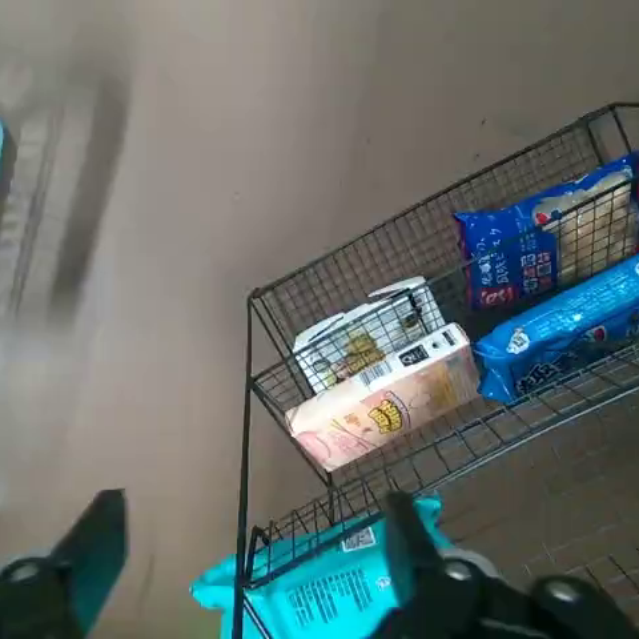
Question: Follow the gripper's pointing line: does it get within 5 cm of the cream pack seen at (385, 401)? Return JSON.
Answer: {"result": false}

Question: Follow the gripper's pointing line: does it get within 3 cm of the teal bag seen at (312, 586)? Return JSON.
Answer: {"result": false}

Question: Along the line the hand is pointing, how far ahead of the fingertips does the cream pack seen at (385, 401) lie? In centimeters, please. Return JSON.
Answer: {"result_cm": 24.6}

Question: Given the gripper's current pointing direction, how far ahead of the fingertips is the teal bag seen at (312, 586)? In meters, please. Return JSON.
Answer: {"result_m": 0.063}

